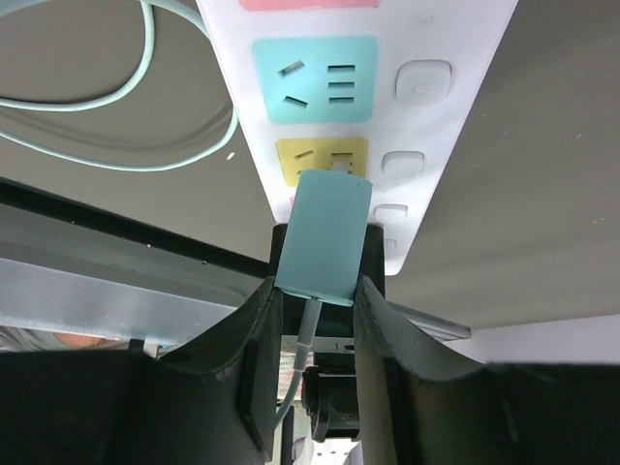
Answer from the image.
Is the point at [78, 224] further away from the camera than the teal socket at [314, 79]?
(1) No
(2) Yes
(2) Yes
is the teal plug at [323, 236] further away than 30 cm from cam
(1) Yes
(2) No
(2) No
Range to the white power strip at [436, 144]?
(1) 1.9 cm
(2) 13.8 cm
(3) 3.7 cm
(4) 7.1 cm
(2) 13.8 cm
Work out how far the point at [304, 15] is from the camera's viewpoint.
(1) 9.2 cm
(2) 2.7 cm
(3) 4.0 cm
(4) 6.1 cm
(1) 9.2 cm
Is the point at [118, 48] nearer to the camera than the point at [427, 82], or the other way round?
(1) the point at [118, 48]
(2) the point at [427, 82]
(2) the point at [427, 82]
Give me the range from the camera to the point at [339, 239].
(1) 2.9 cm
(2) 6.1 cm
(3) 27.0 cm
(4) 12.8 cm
(4) 12.8 cm
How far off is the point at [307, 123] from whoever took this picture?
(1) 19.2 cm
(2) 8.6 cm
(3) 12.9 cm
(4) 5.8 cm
(3) 12.9 cm
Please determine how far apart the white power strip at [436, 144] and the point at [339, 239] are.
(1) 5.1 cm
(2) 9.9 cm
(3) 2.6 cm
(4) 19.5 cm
(1) 5.1 cm
